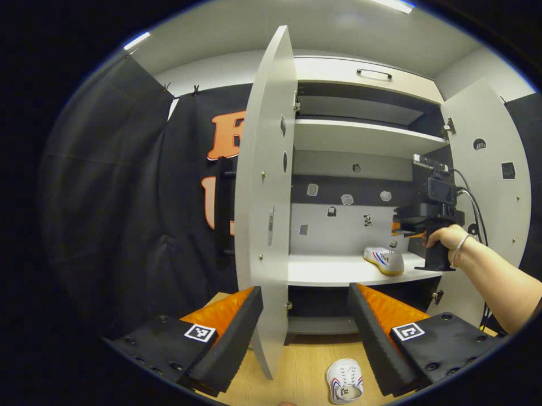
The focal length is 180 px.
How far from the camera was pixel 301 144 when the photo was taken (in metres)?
0.585

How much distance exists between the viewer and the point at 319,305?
0.516m

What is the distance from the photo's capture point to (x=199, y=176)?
0.905 meters

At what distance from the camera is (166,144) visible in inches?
35.60

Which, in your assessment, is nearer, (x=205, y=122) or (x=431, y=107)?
(x=431, y=107)

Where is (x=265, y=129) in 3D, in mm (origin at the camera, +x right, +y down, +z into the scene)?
(-10, -95, 192)

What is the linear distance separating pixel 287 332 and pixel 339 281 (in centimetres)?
24.2

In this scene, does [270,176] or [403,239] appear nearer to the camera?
[270,176]

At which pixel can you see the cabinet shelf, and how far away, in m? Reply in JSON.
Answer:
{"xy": [332, 269], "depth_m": 0.488}

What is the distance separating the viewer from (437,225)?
21.2 centimetres

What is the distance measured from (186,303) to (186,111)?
1.305m

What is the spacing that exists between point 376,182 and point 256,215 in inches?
24.14

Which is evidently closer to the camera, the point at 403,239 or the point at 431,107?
the point at 431,107

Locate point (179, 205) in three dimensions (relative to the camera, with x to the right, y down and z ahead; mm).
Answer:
(-510, 16, 907)

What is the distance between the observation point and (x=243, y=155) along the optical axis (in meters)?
0.168

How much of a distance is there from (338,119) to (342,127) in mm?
276

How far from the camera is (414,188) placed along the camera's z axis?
0.569m

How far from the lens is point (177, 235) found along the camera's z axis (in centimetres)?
88.5
